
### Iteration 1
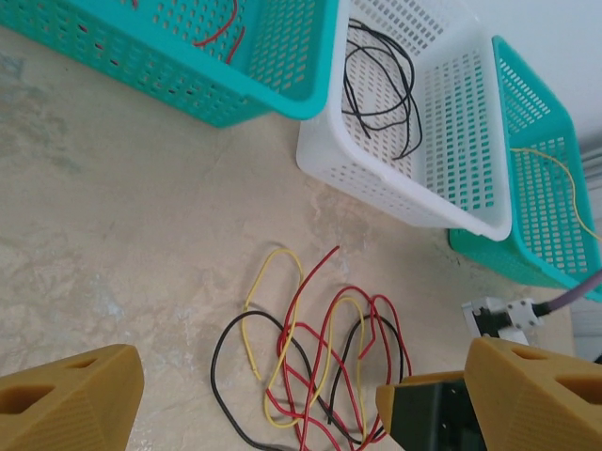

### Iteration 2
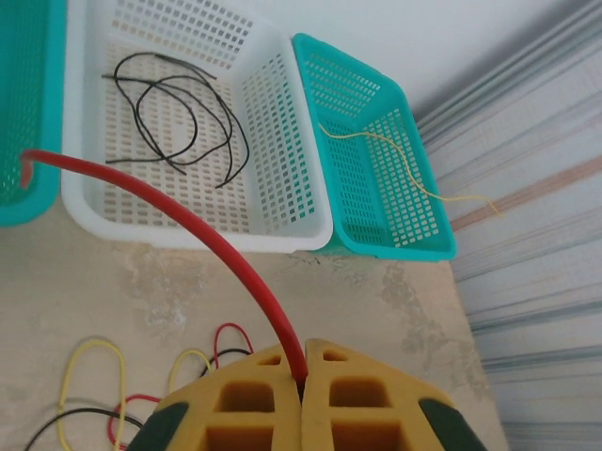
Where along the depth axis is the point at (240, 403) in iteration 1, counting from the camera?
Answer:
About 28.4 cm.
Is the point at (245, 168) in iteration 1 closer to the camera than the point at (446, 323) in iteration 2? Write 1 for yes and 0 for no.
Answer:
1
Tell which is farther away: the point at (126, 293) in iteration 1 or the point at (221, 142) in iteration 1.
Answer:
The point at (221, 142) in iteration 1.
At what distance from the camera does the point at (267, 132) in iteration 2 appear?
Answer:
About 49.9 cm.
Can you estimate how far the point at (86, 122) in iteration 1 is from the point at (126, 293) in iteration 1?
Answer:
About 13.0 cm.
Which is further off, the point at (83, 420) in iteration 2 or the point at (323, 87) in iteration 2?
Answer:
The point at (323, 87) in iteration 2.
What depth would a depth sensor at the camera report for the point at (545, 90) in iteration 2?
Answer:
About 70.9 cm.
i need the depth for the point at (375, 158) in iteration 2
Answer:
About 69.4 cm.
